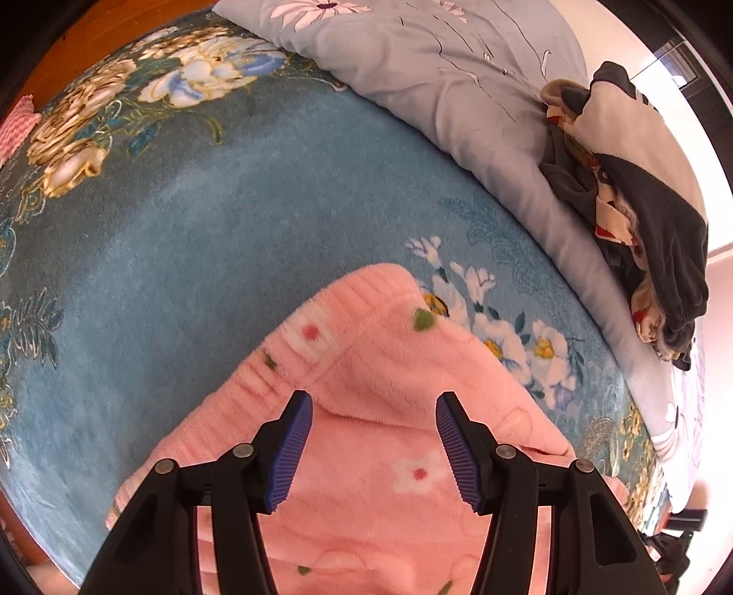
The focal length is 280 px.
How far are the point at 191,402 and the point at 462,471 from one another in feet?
0.530

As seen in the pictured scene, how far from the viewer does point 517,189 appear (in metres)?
0.235

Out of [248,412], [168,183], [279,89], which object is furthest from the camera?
[279,89]

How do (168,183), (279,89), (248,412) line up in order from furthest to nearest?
1. (279,89)
2. (168,183)
3. (248,412)

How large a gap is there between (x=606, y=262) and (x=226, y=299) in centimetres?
39.0

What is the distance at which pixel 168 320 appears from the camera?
15.5cm

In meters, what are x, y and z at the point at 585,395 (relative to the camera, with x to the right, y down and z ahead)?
(0.254, 0.088, 0.255)

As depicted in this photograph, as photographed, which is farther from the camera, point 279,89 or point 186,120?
point 279,89

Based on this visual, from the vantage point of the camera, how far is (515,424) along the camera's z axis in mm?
148

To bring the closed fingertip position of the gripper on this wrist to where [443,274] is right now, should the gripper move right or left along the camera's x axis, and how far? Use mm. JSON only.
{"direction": "right", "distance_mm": 61}

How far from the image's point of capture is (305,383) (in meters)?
0.140

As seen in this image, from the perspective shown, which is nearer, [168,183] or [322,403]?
[322,403]

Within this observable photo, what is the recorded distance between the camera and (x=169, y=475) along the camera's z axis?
2.25 inches

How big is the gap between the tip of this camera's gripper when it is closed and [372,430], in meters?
0.031

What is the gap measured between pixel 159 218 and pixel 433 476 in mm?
267

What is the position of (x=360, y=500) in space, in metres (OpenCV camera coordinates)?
(-0.006, 0.106, 0.143)

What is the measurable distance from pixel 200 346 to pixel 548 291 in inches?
12.88

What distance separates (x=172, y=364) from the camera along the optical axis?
0.150 metres

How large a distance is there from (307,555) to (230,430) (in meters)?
0.091

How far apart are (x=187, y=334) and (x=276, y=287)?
0.230ft

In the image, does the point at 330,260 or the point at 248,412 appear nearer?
the point at 248,412

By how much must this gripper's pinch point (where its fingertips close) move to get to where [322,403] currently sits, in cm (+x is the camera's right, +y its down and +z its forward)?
(-2.5, 0.9, 1.4)

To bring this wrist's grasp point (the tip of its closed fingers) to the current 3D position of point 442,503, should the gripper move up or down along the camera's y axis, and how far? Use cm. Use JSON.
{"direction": "down", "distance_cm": 8.1}

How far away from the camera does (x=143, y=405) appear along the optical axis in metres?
0.136

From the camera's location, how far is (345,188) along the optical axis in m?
0.215

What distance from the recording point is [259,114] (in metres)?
0.206

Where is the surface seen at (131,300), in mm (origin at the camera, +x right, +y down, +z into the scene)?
(-170, -15, 147)
